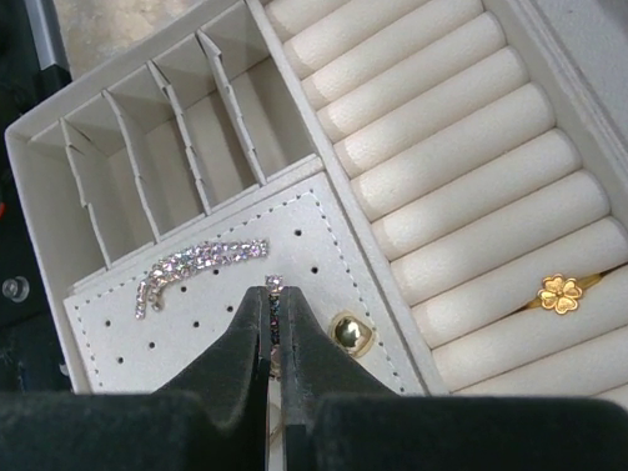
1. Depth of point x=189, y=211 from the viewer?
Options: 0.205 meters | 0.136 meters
0.205 meters
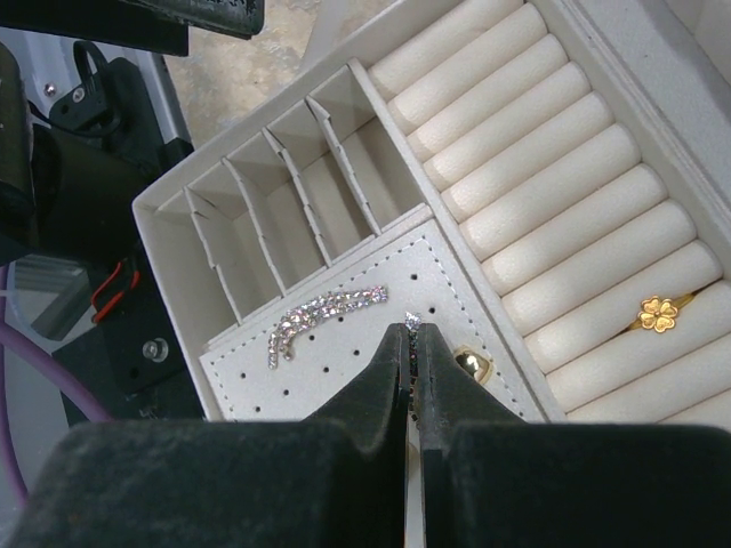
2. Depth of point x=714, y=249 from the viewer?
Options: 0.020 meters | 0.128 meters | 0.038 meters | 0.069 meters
0.128 meters
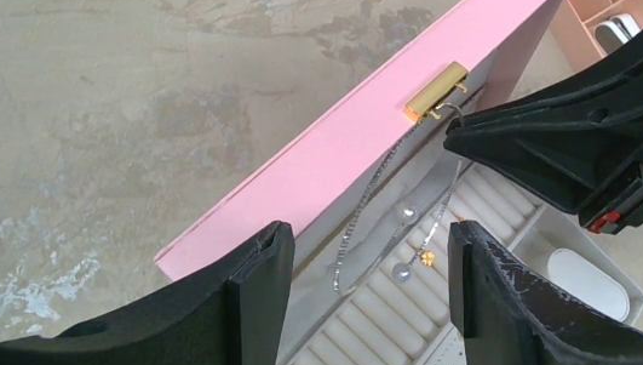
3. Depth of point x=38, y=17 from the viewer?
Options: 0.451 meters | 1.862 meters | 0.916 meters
0.451 meters
